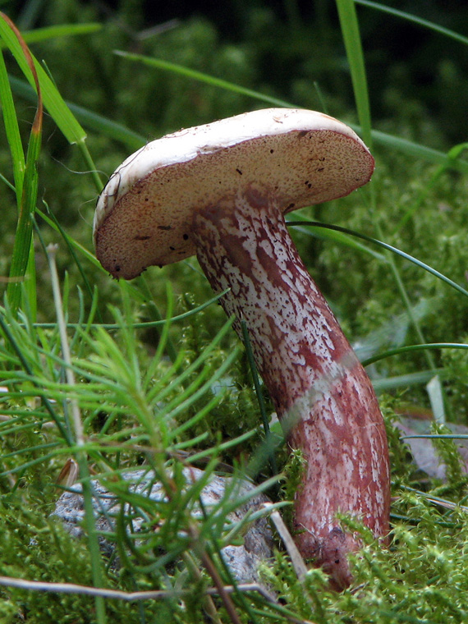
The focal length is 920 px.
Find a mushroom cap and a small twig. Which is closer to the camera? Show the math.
Mushroom cap: at (219, 175), depth ≈ 25.4 cm
Small twig: at (288, 543), depth ≈ 22.3 cm
Comparison: 22.3 < 25.4
Closer: small twig
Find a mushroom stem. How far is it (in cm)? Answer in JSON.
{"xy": [303, 373], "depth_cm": 26.5}
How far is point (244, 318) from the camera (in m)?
0.273
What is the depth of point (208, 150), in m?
0.236
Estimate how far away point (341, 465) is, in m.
0.256
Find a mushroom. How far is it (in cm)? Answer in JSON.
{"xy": [265, 292], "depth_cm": 26.9}
